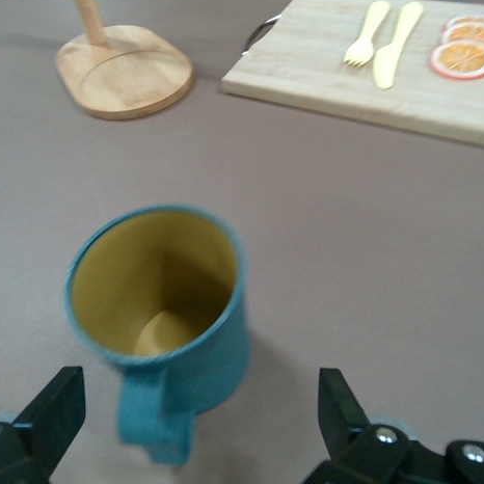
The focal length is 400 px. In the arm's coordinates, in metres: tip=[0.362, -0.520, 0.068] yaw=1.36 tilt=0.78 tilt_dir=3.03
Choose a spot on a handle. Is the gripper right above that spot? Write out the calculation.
Handle: at (153, 427)
Going straight down, the gripper lands at: (223, 438)
Error right in the picture ≈ -0.017 m
Error up in the picture ≈ -0.014 m (measured parallel to the ground, though from here the point appears above the landing spot)
Picture right, in the arm's axes = (cos(yaw), sin(yaw)) = (cos(1.36), sin(1.36)) = (0.209, 0.978)
Picture up, in the arm's axes = (-sin(yaw), cos(yaw)) = (-0.978, 0.209)
Move = error right * picture right + error up * picture up = -0.017 * (0.209, 0.978) + (-0.014) * (-0.978, 0.209) = (0.010, -0.020) m
Goal = tip + move = (0.362, -0.520) + (0.010, -0.020) = (0.372, -0.540) m
Distance to move = sqrt(0.010^2 + (-0.020)^2) = 0.022 m
Lined up (within 0.02 m)? 0.022 >= 0.02, so no
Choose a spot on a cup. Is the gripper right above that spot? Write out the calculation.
Cup: at (155, 287)
Going straight down, the gripper lands at: (223, 438)
Error right in the picture ≈ -0.037 m
Error up in the picture ≈ 0.078 m
Picture right, in the arm's axes = (cos(yaw), sin(yaw)) = (cos(1.36), sin(1.36)) = (0.209, 0.978)
Picture up, in the arm's axes = (-sin(yaw), cos(yaw)) = (-0.978, 0.209)
Move = error right * picture right + error up * picture up = -0.037 * (0.209, 0.978) + 0.078 * (-0.978, 0.209) = (-0.084, -0.020) m
Goal = tip + move = (0.362, -0.520) + (-0.084, -0.020) = (0.278, -0.540) m
Distance to move = sqrt((-0.084)^2 + (-0.020)^2) = 0.086 m
Lined up (within 0.02 m)? 0.086 >= 0.02, so no
